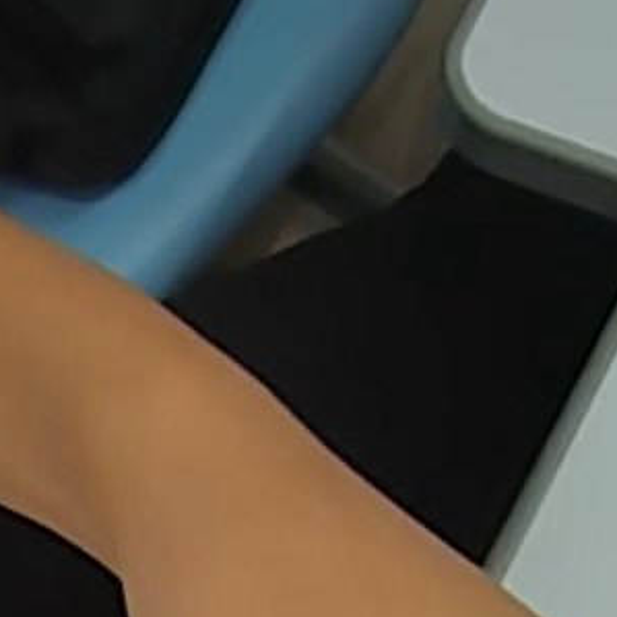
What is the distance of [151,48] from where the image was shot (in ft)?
2.084

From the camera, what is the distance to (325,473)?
0.209m

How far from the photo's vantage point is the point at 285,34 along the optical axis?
0.717m

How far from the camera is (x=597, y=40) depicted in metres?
0.700

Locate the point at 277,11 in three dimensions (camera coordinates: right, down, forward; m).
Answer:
(-0.016, -0.150, 0.708)

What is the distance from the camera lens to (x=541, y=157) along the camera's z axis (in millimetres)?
363

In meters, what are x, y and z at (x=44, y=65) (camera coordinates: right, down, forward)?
(-0.113, -0.105, 0.600)

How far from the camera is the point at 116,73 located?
0.623m

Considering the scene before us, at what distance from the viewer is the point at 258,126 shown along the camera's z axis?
0.727 metres

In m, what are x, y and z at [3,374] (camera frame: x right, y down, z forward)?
(-0.049, 0.011, 0.228)

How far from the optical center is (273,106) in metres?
0.729

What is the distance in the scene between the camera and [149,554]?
0.637ft
